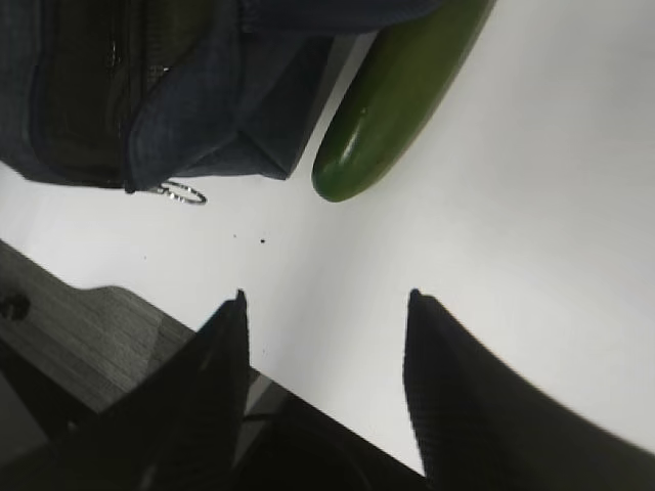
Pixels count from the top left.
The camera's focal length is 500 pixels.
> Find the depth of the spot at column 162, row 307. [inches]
15.2 in
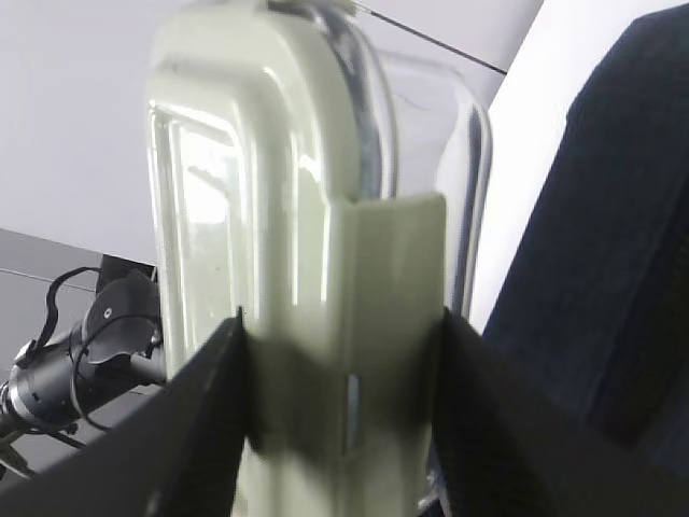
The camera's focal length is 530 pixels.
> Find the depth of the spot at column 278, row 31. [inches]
3.8 in
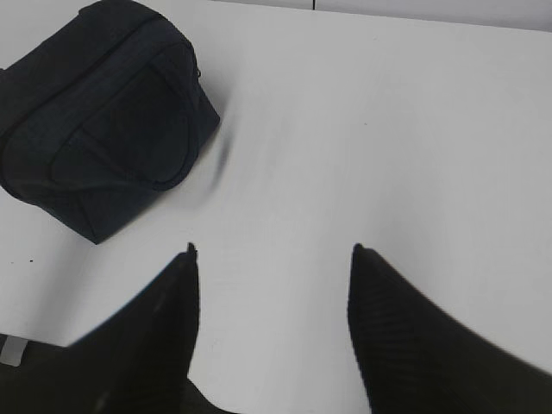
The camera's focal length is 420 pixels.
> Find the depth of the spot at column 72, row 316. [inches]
18.6 in
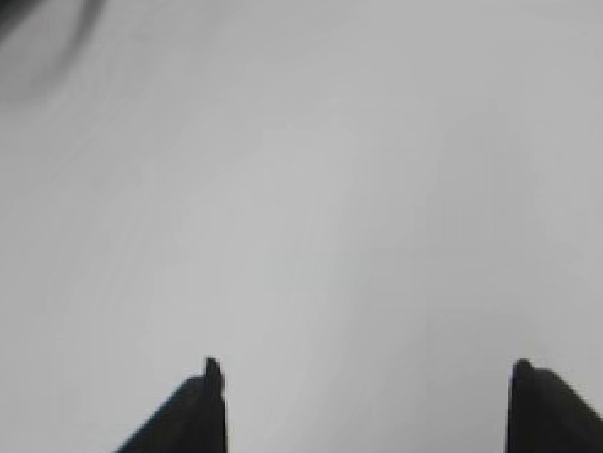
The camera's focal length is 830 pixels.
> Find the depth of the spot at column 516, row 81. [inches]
17.7 in
